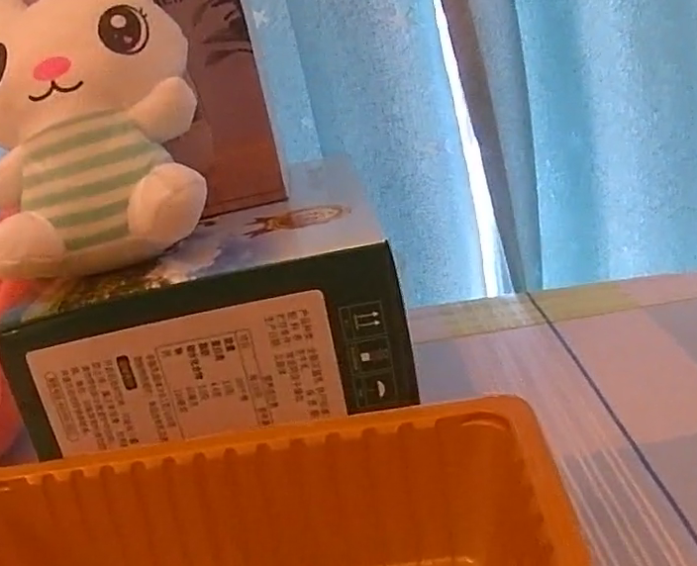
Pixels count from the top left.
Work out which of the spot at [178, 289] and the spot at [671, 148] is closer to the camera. The spot at [178, 289].
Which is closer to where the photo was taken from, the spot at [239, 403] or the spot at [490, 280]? The spot at [239, 403].
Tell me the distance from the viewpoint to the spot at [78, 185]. 13.9 inches.
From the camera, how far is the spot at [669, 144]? 23.8 inches.
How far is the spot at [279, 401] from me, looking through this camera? 14.2 inches.
